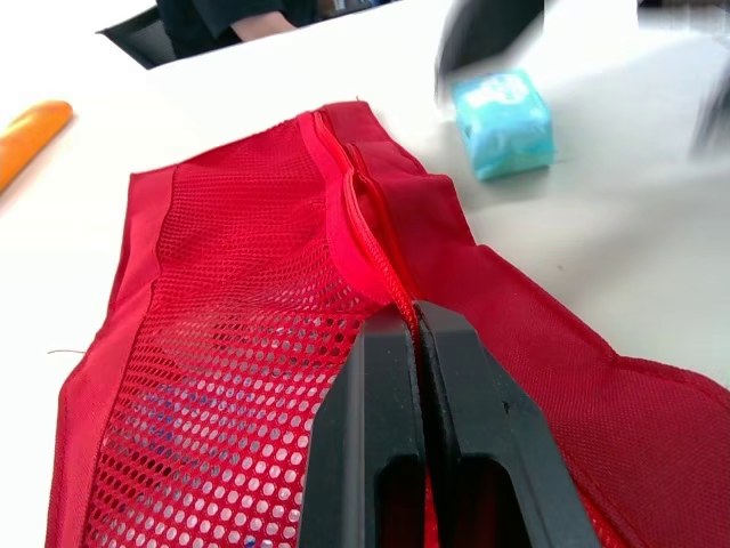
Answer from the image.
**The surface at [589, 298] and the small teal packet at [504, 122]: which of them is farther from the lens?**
small teal packet at [504, 122]

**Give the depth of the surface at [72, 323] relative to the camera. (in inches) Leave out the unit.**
8.6

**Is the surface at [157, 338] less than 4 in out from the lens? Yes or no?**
no

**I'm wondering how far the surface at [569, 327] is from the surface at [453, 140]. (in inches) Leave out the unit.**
5.6

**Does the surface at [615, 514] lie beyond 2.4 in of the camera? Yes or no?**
yes

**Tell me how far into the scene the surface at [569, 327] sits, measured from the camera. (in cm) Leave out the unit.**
15.0

